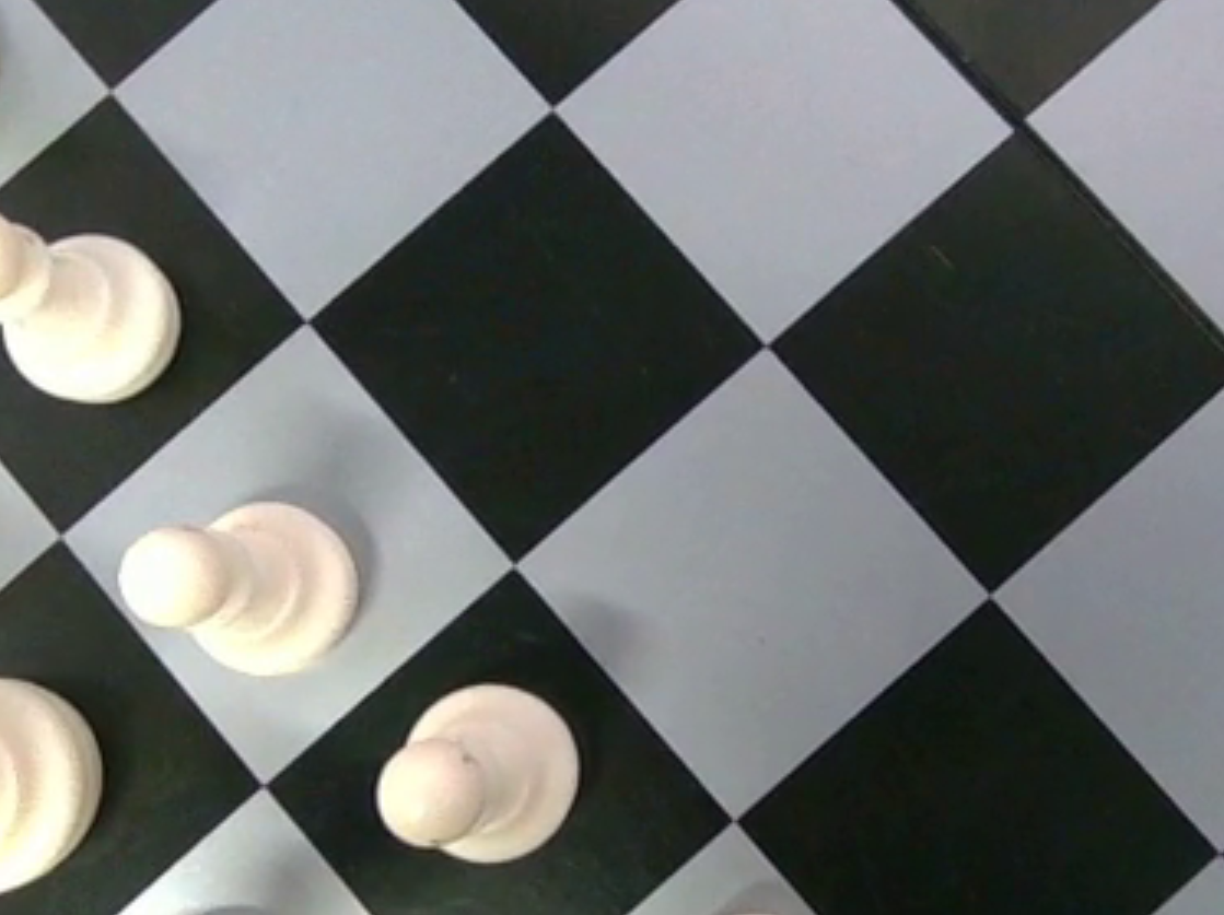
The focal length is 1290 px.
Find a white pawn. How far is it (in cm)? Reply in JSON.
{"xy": [90, 313], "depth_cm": 11.5}
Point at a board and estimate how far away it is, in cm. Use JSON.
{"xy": [1087, 329], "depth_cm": 12.1}
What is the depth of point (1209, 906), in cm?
11.7
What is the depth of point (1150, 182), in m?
0.122
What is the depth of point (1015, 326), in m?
0.121
